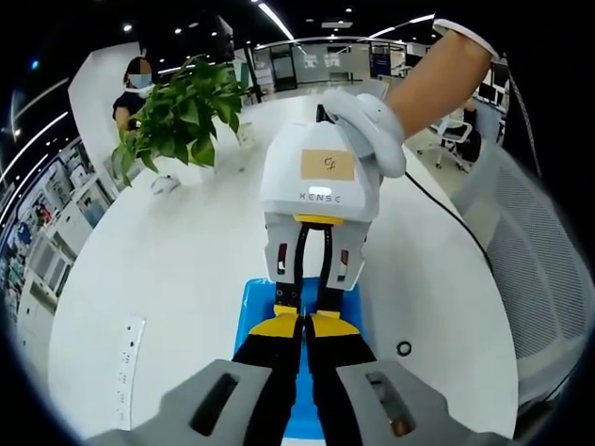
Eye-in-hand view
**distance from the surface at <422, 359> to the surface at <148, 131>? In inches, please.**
25.3 inches.

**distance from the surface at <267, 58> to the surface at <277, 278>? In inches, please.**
241.6 inches.

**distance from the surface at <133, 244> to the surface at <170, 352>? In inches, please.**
12.9 inches.

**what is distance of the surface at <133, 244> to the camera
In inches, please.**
14.9 inches.

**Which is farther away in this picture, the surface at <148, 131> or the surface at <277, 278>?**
The surface at <148, 131>.

